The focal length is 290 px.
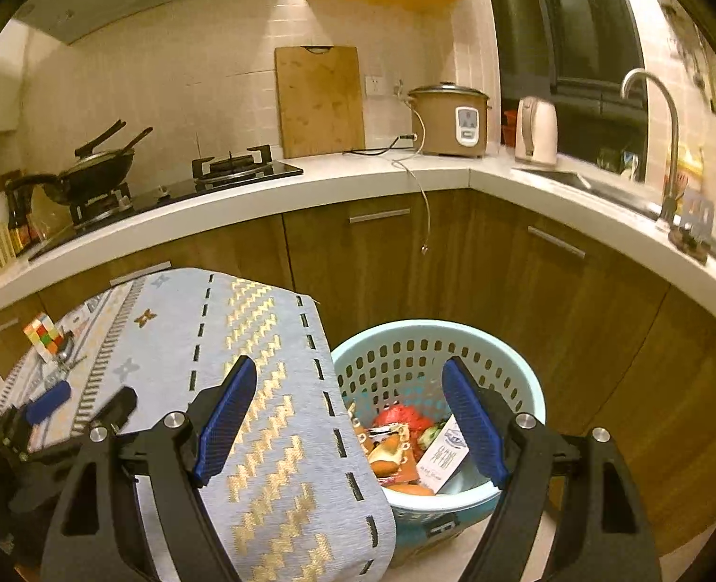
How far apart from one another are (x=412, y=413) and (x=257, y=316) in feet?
0.984

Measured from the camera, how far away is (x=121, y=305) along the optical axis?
14.19 inches

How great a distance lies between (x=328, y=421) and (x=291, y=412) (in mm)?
31

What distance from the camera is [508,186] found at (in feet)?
1.726

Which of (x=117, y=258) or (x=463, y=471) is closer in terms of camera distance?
(x=463, y=471)

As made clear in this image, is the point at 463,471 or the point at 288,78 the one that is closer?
the point at 463,471

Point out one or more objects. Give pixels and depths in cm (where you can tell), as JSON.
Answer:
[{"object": "white carton", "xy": [442, 459], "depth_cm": 35.6}, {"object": "pale blue perforated basket", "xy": [447, 328], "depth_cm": 39.8}, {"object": "cloth-covered table", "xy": [257, 359]}]

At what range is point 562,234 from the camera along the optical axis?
1.463 feet

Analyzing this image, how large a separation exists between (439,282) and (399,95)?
0.822 m

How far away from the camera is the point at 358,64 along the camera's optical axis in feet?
2.852

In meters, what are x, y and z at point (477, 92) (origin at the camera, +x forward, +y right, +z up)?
(0.690, 0.373, 0.610)

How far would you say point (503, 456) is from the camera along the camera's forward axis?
6.3 centimetres

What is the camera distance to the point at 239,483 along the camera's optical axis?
16.0 cm

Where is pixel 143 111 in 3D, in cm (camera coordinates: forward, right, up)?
(65.8, -74.3, 62.6)

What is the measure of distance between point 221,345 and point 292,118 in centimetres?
91.0

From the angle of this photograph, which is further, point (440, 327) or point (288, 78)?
point (288, 78)

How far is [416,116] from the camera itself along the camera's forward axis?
0.808 meters

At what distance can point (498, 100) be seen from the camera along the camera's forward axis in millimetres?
973
